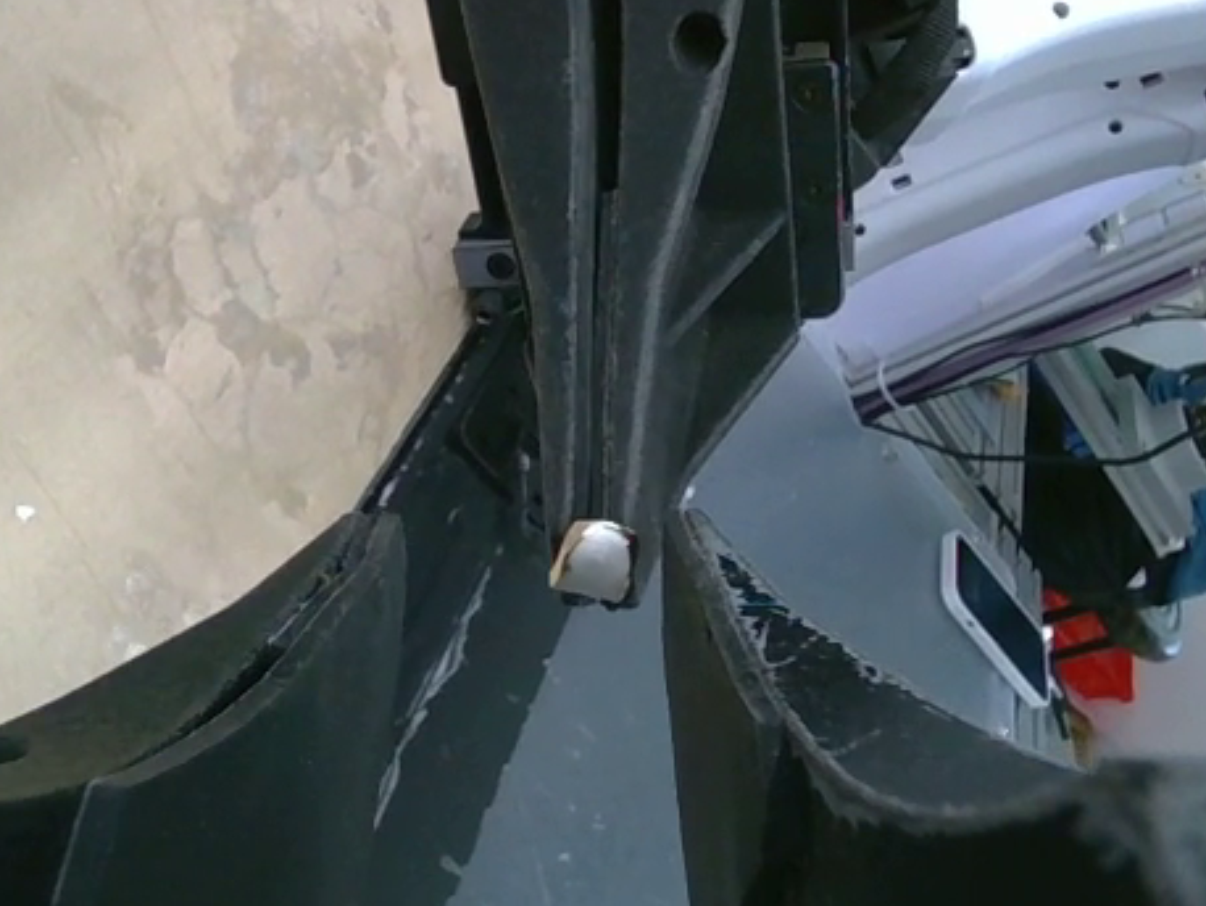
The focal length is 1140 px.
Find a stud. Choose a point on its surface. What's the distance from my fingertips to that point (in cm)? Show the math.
Where the fingertips would meet: pixel (528, 534), depth ≈ 14.8 cm
Stud: pixel (593, 559), depth ≈ 14.6 cm
Forward = object depth - fingertip depth = 14.6 - 14.8 = -0.2 cm
Right of the fingertips ≈ 0.8 cm
Down from the fingertips ≈ 0.3 cm
Distance = sqrt(forward^2 + right^2 + down^2) = sqrt((-0.2)^2 + 0.8^2 + 0.3^2) = 0.9 cm
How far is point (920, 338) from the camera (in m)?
0.867
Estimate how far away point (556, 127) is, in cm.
16.8
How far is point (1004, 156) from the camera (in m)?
0.461
